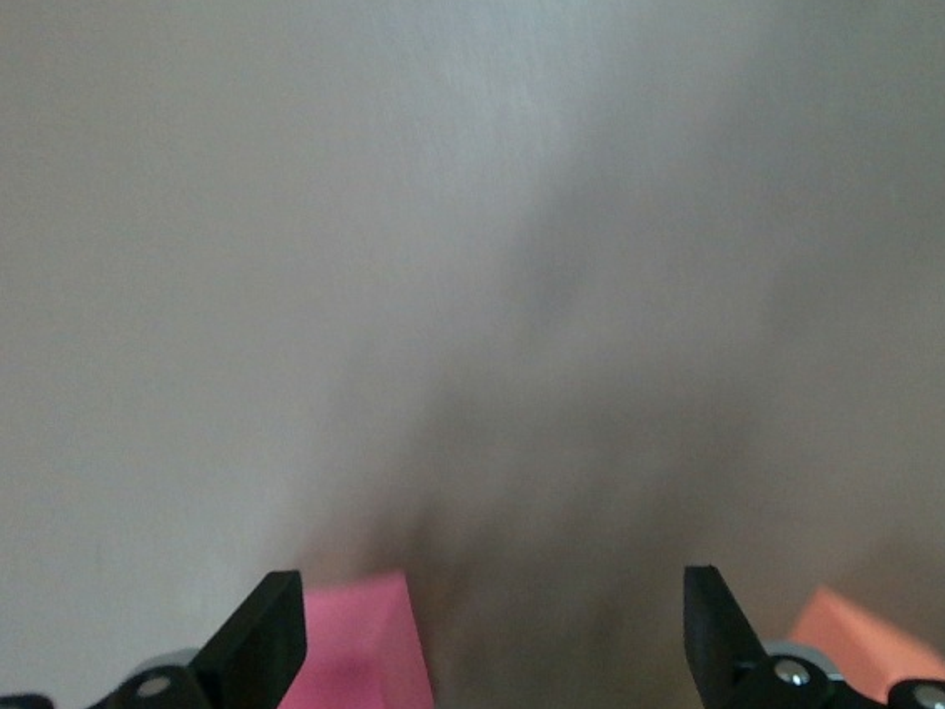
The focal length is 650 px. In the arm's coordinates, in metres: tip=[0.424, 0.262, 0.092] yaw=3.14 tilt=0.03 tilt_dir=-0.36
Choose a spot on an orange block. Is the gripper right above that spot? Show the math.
Orange block: pixel (865, 646)
Going straight down, the gripper lands at: (516, 462)
Error right in the picture: about 0.125 m
Error up in the picture: about -0.058 m
Picture right, in the arm's axes = (cos(yaw), sin(yaw)) = (cos(3.14), sin(3.14)) = (-1.000, 0.002)
Picture up, in the arm's axes = (-sin(yaw), cos(yaw)) = (-0.002, -1.000)
Move = error right * picture right + error up * picture up = 0.125 * (-1.000, 0.002) + (-0.058) * (-0.002, -1.000) = (-0.125, 0.058) m
Goal = tip + move = (0.424, 0.262) + (-0.125, 0.058) = (0.299, 0.320) m
Distance to move = sqrt((-0.125)^2 + 0.058^2) = 0.138 m
Lined up (within 0.02 m)? 0.138 >= 0.02, so no
